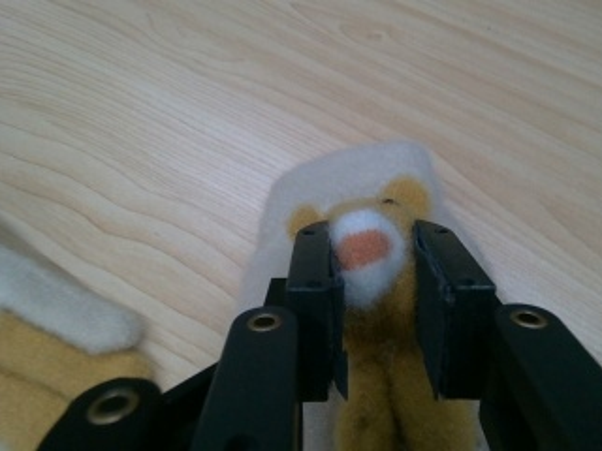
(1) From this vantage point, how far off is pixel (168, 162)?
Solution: ~217 millimetres
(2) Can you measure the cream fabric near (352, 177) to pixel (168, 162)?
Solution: ~97 millimetres
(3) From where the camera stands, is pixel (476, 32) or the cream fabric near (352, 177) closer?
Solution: the cream fabric near (352, 177)
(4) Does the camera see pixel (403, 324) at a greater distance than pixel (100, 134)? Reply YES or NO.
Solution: NO
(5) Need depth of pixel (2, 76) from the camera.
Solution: ~249 millimetres
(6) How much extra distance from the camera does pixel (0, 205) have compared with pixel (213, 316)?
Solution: ~30 millimetres
